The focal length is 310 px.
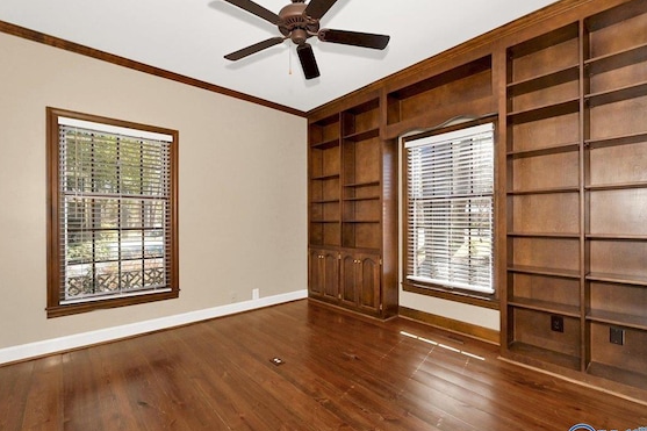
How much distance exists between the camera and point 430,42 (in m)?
3.15

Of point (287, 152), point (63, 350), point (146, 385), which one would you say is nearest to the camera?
point (146, 385)

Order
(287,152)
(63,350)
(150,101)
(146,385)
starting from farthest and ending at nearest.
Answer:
(287,152) → (150,101) → (63,350) → (146,385)

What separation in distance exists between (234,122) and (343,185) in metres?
1.74

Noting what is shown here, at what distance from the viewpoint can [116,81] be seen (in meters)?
3.30

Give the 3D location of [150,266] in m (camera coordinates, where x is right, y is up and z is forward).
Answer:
(-1.98, -0.59, 3.50)

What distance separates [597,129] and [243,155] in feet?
12.4

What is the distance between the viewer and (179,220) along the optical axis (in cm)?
369

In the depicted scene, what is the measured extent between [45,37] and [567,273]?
5113 mm

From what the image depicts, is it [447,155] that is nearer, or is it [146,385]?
[146,385]

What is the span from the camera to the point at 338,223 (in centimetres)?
490

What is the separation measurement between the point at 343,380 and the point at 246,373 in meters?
0.80

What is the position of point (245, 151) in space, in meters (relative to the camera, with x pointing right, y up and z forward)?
(-1.10, 0.89, 4.36)

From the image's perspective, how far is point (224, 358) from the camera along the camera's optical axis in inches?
112

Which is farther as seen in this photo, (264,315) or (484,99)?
(264,315)

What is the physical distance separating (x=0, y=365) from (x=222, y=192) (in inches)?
103

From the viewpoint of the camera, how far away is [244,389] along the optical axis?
2329mm

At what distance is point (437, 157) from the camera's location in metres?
3.79

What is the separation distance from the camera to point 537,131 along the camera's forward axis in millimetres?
3007

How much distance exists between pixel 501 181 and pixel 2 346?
468 cm

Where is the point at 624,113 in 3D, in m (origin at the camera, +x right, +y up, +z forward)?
(2.38, 0.81, 2.56)

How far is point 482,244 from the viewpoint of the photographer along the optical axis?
3.39 m

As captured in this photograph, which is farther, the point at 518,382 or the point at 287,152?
the point at 287,152
